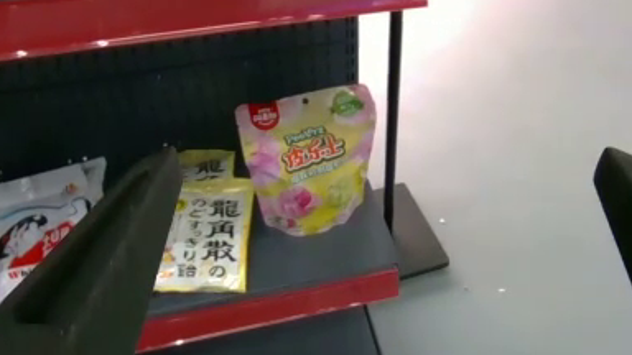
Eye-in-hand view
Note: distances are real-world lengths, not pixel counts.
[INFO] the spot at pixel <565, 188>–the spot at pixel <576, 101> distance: 0.433 metres.
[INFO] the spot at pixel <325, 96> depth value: 0.663 metres.
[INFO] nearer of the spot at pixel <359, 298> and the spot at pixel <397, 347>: The spot at pixel <359, 298>.
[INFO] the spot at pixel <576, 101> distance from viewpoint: 1.814 metres.
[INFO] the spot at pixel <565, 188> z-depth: 1.544 metres.
